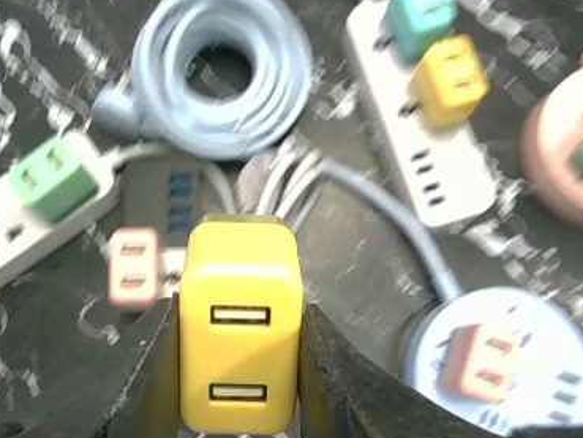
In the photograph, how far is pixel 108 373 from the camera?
0.089 metres

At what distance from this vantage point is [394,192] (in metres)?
0.424

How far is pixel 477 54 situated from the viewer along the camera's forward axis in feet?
1.504

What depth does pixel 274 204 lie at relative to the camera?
38.3 centimetres

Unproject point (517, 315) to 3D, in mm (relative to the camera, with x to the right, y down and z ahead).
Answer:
(137, 59, 385)

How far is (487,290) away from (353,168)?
12.0 centimetres

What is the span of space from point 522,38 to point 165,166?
0.276 metres

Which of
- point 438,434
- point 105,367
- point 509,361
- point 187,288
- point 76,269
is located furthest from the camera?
point 76,269

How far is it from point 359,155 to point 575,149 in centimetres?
13.6

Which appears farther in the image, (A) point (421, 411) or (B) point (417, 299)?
(B) point (417, 299)

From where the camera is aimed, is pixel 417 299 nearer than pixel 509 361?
No

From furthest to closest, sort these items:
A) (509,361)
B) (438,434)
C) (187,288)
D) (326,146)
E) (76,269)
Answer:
(326,146) → (76,269) → (509,361) → (187,288) → (438,434)

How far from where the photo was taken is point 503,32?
46.4cm

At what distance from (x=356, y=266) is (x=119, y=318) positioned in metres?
0.159

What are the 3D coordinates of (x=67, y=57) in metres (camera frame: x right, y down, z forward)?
(-0.161, -0.115, 0.435)

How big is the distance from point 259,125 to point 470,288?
0.573 feet

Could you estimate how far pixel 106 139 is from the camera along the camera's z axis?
1.386 ft

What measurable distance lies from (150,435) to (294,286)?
58 millimetres

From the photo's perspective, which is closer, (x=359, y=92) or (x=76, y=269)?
(x=76, y=269)

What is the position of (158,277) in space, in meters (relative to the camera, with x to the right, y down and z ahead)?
(-0.073, 0.032, 0.337)

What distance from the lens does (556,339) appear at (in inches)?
15.09

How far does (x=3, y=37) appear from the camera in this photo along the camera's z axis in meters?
0.436

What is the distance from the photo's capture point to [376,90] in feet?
1.353
